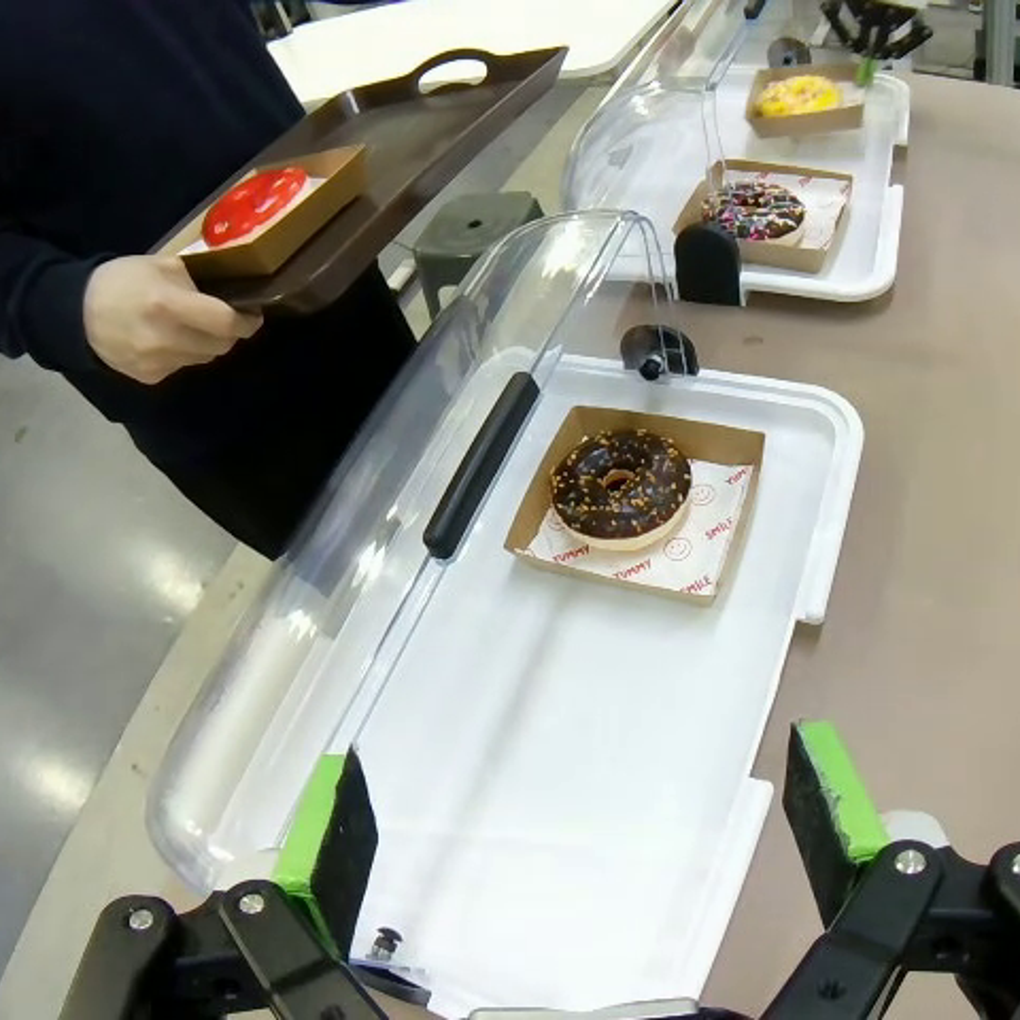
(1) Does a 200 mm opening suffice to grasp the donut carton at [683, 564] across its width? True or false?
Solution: True.
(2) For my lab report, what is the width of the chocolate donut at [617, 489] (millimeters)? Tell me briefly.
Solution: The breadth of the chocolate donut at [617, 489] is about 90 mm.
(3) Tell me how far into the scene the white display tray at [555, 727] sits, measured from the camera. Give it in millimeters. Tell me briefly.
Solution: The camera sees the white display tray at [555, 727] at a depth of 440 mm.
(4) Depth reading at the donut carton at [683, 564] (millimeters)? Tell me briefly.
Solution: The donut carton at [683, 564] appears at a camera distance of 481 mm.
